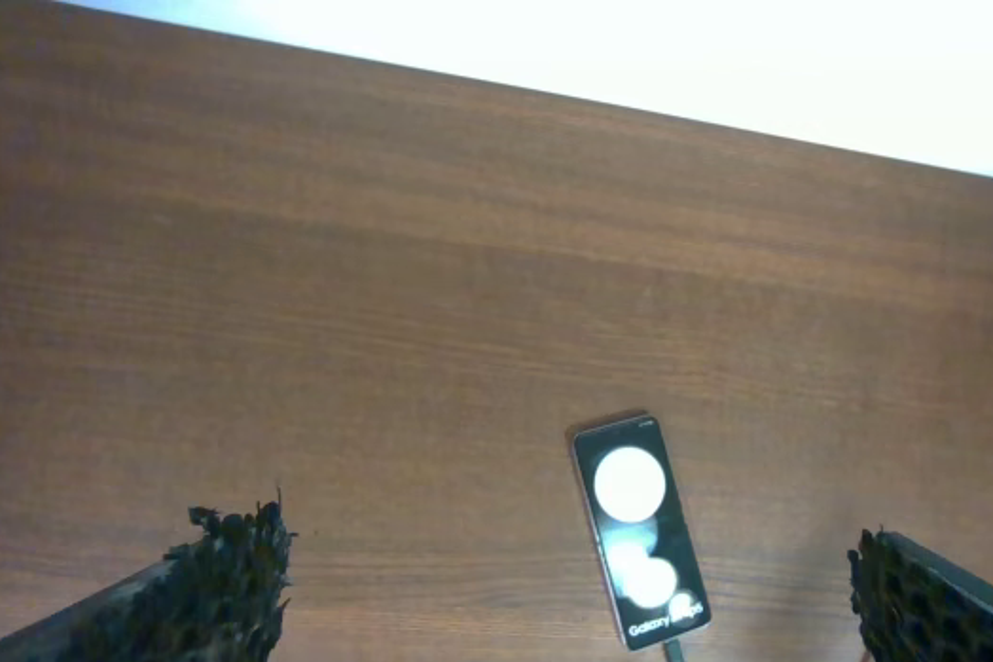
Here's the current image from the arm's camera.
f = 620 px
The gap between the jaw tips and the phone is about 0.394 meters.
